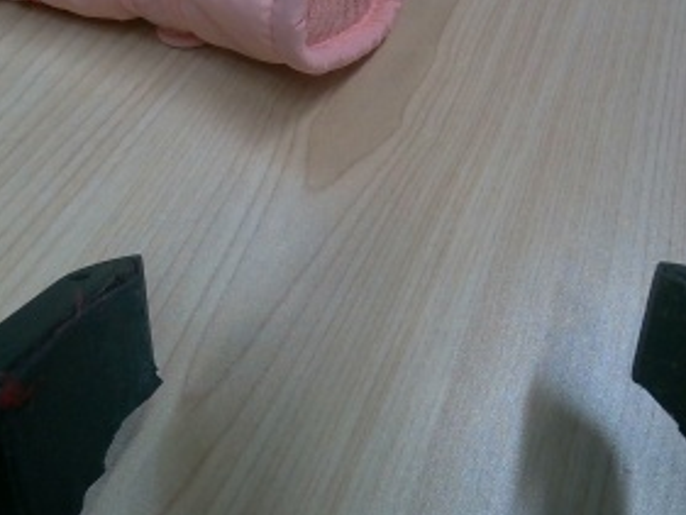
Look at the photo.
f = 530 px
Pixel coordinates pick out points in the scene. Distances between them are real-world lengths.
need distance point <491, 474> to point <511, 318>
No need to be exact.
3 cm
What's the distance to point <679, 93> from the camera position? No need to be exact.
16 cm
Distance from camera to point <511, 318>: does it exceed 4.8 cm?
Yep
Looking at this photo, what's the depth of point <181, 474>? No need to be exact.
10 cm
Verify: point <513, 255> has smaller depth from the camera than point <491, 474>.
Nope
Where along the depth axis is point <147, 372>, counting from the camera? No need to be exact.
9 cm
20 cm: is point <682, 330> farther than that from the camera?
Nope
